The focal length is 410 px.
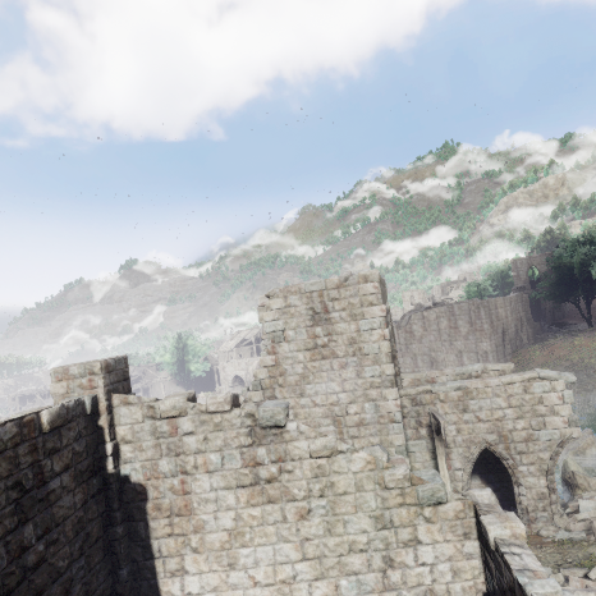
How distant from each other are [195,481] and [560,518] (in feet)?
41.6

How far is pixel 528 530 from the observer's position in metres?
13.9

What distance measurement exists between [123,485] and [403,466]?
696cm

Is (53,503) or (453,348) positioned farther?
(453,348)

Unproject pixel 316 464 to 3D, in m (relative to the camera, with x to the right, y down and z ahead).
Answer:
(0.48, 4.11, 9.88)

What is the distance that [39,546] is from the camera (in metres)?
8.02

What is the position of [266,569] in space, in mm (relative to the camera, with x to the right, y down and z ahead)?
(-734, 6613, 9830)

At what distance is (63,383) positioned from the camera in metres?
10.4

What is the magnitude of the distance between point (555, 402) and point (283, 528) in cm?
1039

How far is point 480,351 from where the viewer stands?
38.3 m

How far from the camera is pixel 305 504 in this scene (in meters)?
9.84

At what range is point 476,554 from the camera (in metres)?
9.43

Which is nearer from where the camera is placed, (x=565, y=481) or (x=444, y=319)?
(x=565, y=481)

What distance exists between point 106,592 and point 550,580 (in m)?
9.41

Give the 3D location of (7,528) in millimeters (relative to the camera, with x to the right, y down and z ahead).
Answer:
(-5092, 4093, 7432)

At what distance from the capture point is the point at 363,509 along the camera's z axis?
9.71 meters

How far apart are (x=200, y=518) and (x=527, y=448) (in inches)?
445

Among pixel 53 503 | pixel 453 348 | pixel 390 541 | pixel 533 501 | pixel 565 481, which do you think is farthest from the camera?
pixel 453 348

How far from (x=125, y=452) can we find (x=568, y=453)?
23.6m

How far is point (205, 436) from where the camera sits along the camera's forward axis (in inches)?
402

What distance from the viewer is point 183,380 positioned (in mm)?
77837

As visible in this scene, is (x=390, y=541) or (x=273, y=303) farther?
(x=273, y=303)

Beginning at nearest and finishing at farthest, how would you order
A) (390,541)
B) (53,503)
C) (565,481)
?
(53,503)
(390,541)
(565,481)
